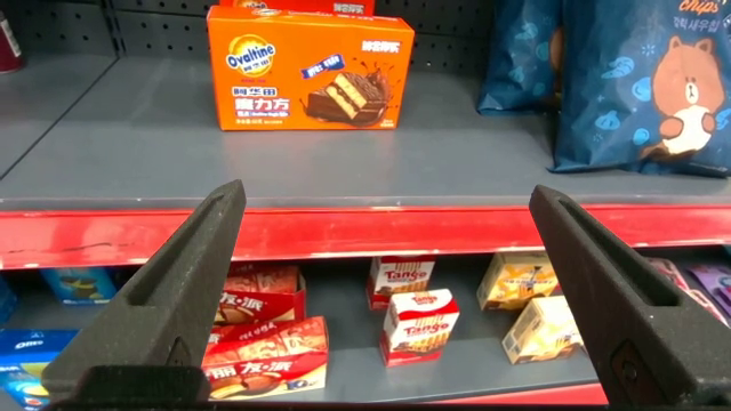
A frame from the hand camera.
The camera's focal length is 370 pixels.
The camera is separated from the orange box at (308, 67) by 12.7 in.
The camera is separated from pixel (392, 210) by 11.9 in.
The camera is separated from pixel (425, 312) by 21.0 in.
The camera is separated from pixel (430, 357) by 23.9 in.
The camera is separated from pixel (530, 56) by 16.4 in.
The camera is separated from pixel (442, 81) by 20.2 in.
